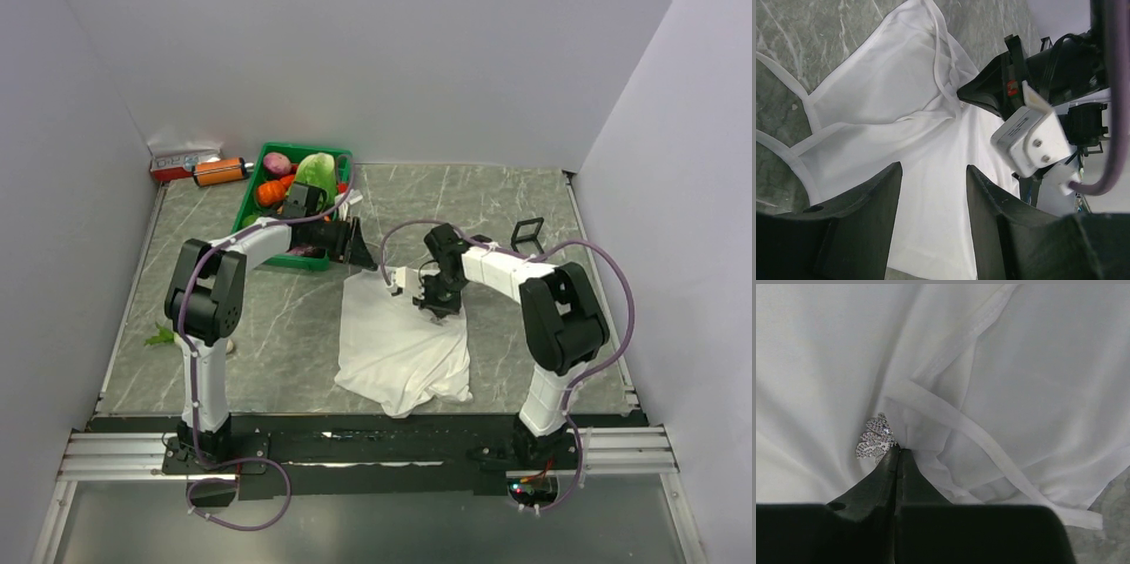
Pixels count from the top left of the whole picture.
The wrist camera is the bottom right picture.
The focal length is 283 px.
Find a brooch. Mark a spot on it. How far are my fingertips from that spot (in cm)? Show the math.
Where the fingertips would meet: at (898, 453), depth ≈ 14.9 cm
Brooch: at (875, 440), depth ≈ 15.0 cm
Forward = object depth - fingertip depth = 15.0 - 14.9 = 0.1 cm
Right of the fingertips ≈ -1.2 cm
Down from the fingertips ≈ -0.7 cm
Total distance = √(forward² + right² + down²) = √(0.1² + (-1.2)² + (-0.7)²) = 1.4 cm
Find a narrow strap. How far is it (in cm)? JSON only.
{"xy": [961, 428], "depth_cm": 14.7}
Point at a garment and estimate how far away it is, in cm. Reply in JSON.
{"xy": [782, 356], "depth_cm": 12.6}
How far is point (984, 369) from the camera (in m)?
0.13
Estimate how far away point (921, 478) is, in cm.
10.1
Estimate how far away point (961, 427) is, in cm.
14.7
